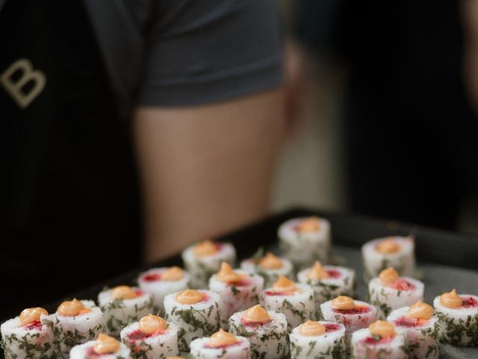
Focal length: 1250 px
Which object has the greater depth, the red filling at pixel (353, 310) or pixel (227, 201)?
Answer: Pixel (227, 201).
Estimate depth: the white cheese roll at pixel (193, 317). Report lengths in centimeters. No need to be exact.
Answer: Approx. 67 centimeters.
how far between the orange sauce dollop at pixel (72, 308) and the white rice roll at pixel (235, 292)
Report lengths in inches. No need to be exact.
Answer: Approx. 4 inches.
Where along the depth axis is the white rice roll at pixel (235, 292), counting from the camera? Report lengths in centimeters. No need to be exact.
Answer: Approx. 70 centimeters.
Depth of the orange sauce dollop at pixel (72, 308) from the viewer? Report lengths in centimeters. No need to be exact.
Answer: Approx. 66 centimeters.
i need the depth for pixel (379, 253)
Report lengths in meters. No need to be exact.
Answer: Approx. 0.76 meters.
